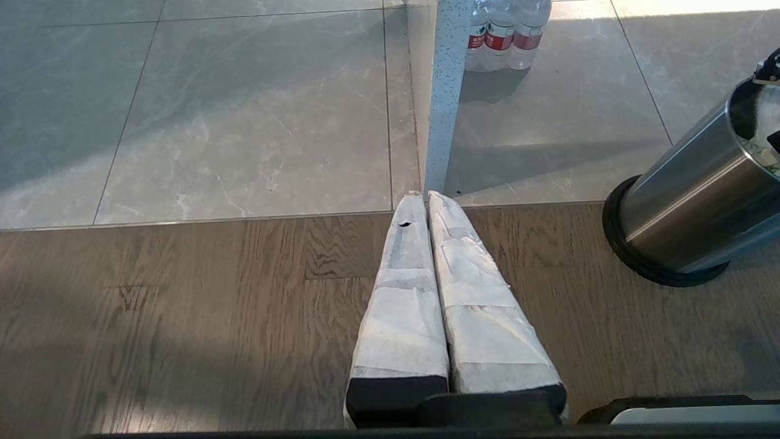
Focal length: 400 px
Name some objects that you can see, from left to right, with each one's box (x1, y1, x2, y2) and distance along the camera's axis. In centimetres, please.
- plastic water bottle: [465, 0, 488, 71]; 84.1 cm
- plastic water bottle: [483, 0, 516, 71]; 86.6 cm
- metal trash can: [603, 49, 780, 287]; 53.6 cm

